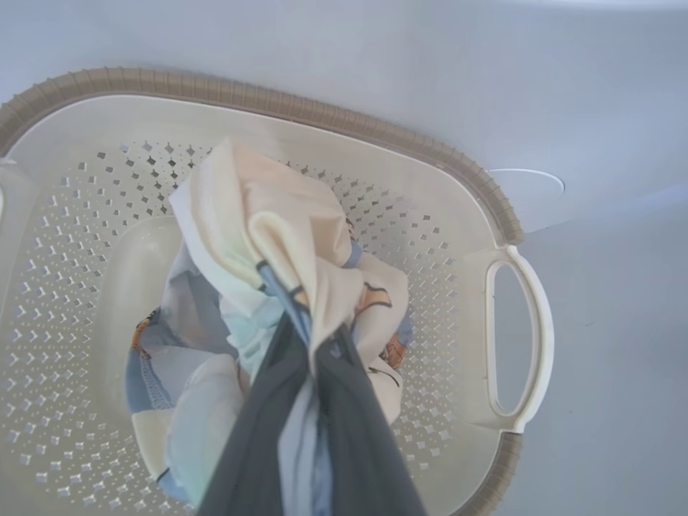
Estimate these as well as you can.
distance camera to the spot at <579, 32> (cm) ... 15
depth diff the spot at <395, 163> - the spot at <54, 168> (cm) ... 6
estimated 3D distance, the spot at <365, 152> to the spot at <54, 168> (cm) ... 18
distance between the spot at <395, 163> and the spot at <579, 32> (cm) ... 12
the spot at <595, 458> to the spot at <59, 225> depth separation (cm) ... 20
